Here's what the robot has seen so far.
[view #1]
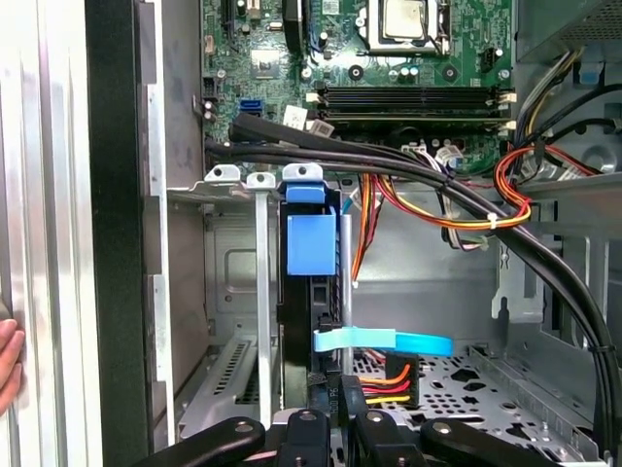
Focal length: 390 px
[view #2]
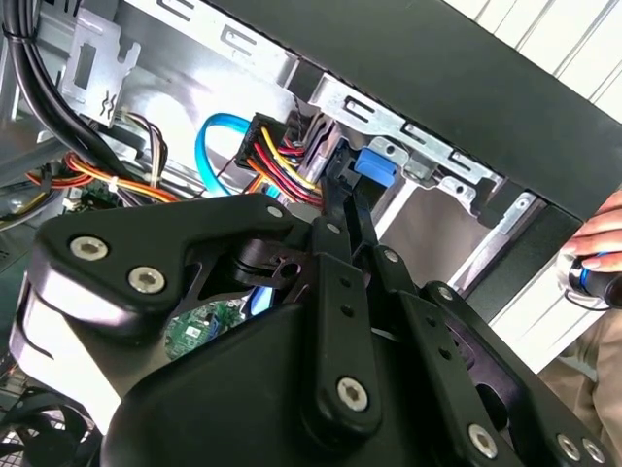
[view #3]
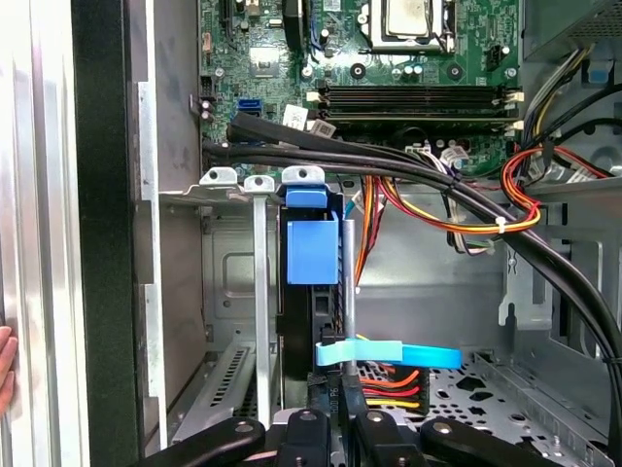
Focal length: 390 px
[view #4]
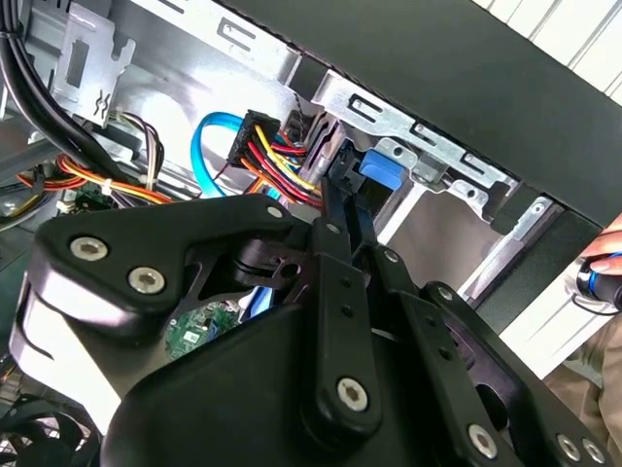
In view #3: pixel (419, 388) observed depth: 17 centimetres
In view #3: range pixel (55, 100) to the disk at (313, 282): 28 centimetres
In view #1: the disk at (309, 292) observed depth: 17 centimetres
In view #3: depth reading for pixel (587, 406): 23 centimetres
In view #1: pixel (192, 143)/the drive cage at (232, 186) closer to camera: The drive cage at (232, 186)
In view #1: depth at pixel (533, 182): 28 centimetres
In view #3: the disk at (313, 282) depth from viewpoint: 16 centimetres
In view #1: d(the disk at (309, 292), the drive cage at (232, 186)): 6 centimetres
